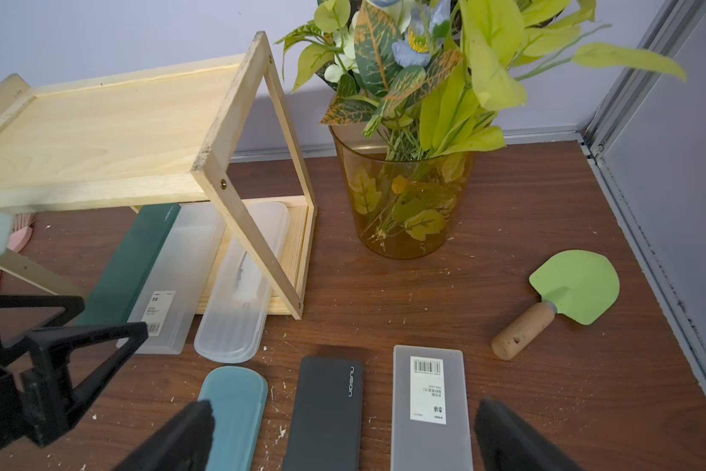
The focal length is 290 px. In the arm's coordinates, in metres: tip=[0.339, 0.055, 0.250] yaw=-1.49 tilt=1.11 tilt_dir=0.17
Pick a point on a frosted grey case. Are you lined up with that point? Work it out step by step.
Frosted grey case: at (431, 448)
Going straight down, the gripper lands at: (373, 462)
Error right in the image: about 0.055 m
Error up in the image: about 0.009 m
Image right, in the arm's axes = (cos(yaw), sin(yaw)) = (cos(-1.49), sin(-1.49)) = (0.081, -0.997)
Image up, in the arm's axes = (-sin(yaw), cos(yaw)) = (0.997, 0.081)
Move = error right * image right + error up * image up = 0.055 * (0.081, -0.997) + 0.009 * (0.997, 0.081) = (0.013, -0.054) m
Target = tip + move = (0.339, 0.055) + (0.013, -0.054) = (0.352, 0.001) m
Distance to move = sqrt(0.013^2 + (-0.054)^2) = 0.056 m
Lined up (within 0.02 m)? 0.056 >= 0.02, so no
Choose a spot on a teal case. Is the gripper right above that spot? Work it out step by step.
Teal case: at (233, 388)
Going straight down, the gripper lands at: (373, 462)
Error right in the image: about -0.153 m
Error up in the image: about 0.065 m
Image right, in the arm's axes = (cos(yaw), sin(yaw)) = (cos(-1.49), sin(-1.49)) = (0.081, -0.997)
Image up, in the arm's axes = (-sin(yaw), cos(yaw)) = (0.997, 0.081)
Move = error right * image right + error up * image up = -0.153 * (0.081, -0.997) + 0.065 * (0.997, 0.081) = (0.052, 0.158) m
Target = tip + move = (0.339, 0.055) + (0.052, 0.158) = (0.391, 0.213) m
Distance to move = sqrt(0.052^2 + 0.158^2) = 0.166 m
Lined up (within 0.02 m)? 0.166 >= 0.02, so no
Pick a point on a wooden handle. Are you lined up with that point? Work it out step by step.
Wooden handle: at (513, 338)
Going straight down, the gripper lands at: (373, 462)
Error right in the image: about 0.151 m
Error up in the image: about 0.095 m
Image right, in the arm's axes = (cos(yaw), sin(yaw)) = (cos(-1.49), sin(-1.49)) = (0.081, -0.997)
Image up, in the arm's axes = (-sin(yaw), cos(yaw)) = (0.997, 0.081)
Move = error right * image right + error up * image up = 0.151 * (0.081, -0.997) + 0.095 * (0.997, 0.081) = (0.107, -0.143) m
Target = tip + move = (0.339, 0.055) + (0.107, -0.143) = (0.446, -0.088) m
Distance to move = sqrt(0.107^2 + (-0.143)^2) = 0.179 m
Lined up (within 0.02 m)? 0.179 >= 0.02, so no
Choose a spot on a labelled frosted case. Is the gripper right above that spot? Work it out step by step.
Labelled frosted case: at (165, 304)
Going straight down, the gripper lands at: (373, 462)
Error right in the image: about -0.254 m
Error up in the image: about 0.156 m
Image right, in the arm's axes = (cos(yaw), sin(yaw)) = (cos(-1.49), sin(-1.49)) = (0.081, -0.997)
Image up, in the arm's axes = (-sin(yaw), cos(yaw)) = (0.997, 0.081)
Move = error right * image right + error up * image up = -0.254 * (0.081, -0.997) + 0.156 * (0.997, 0.081) = (0.135, 0.266) m
Target = tip + move = (0.339, 0.055) + (0.135, 0.266) = (0.474, 0.321) m
Distance to move = sqrt(0.135^2 + 0.266^2) = 0.298 m
Lined up (within 0.02 m)? 0.298 >= 0.02, so no
